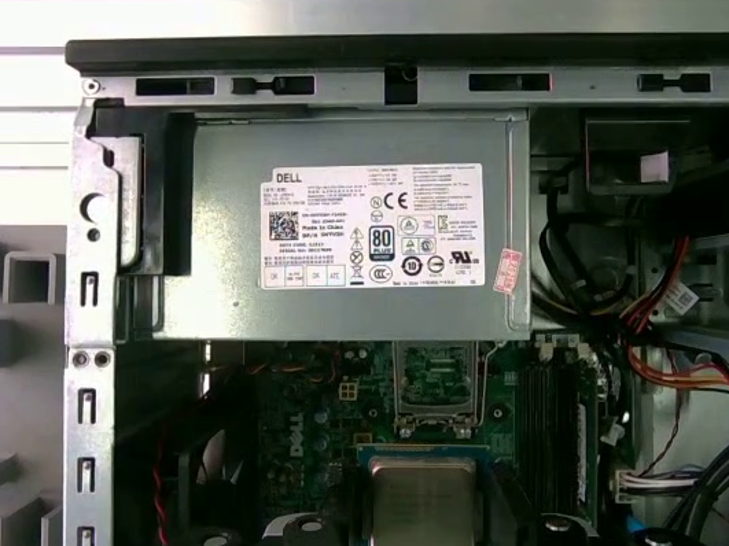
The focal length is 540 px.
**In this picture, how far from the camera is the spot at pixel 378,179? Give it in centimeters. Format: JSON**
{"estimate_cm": 19.0}

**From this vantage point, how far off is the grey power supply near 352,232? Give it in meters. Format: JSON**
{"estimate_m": 0.190}

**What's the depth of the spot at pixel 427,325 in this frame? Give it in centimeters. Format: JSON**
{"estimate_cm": 18.8}

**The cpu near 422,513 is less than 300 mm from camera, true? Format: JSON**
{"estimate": true}

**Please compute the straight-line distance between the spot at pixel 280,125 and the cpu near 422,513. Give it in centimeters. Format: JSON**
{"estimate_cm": 13.4}

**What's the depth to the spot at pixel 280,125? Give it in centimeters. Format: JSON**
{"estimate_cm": 19.2}

